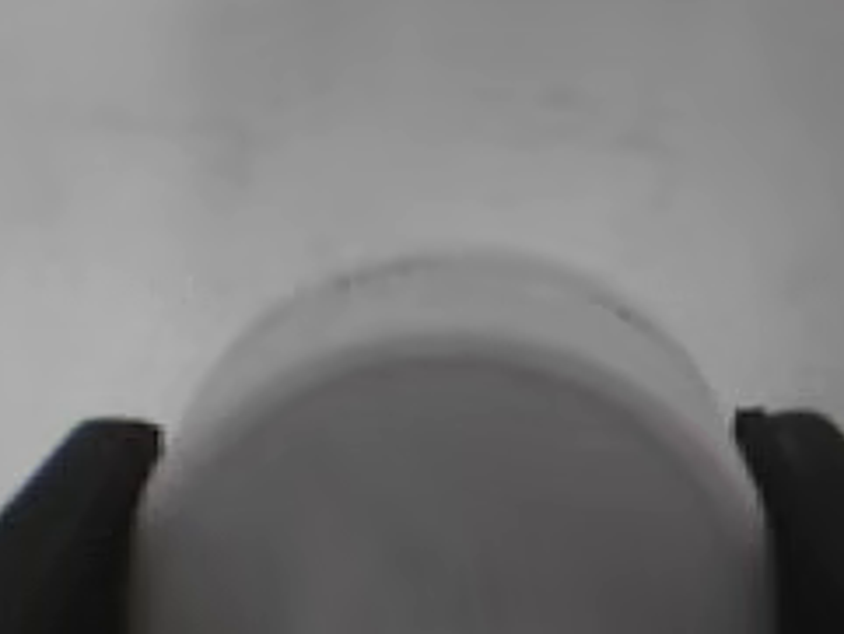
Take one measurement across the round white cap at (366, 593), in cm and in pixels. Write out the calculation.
Real size ≈ 3.9 cm
Endpoints: (131, 593), (772, 593)
Size in the image = 772 - 131 = 641 px
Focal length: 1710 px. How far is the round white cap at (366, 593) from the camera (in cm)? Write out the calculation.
Distance from the camera = focal length · real size / size in the image = 1710 · 3.9 / 641 = 10.4 cm
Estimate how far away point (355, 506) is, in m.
0.101
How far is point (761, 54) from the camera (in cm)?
17.2
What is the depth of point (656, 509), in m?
0.102
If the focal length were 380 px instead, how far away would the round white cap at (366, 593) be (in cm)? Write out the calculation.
Distance from the camera = focal length · real size / size in the image = 380 · 3.9 / 641 = 2.3 cm
